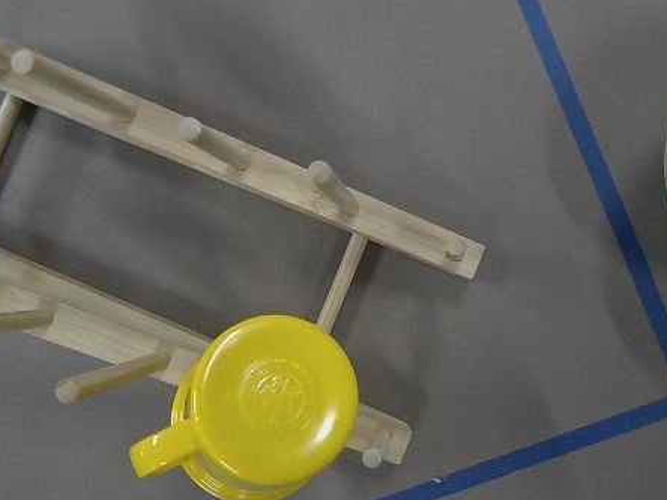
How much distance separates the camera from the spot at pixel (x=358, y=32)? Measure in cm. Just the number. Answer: 38.3
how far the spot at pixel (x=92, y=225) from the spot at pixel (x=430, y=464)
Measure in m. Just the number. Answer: 0.228
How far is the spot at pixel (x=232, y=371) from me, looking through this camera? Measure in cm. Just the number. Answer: 27.4
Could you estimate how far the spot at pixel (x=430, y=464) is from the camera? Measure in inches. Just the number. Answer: 14.4
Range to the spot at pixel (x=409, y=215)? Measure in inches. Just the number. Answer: 13.6
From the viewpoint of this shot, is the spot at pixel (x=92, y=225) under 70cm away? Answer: Yes
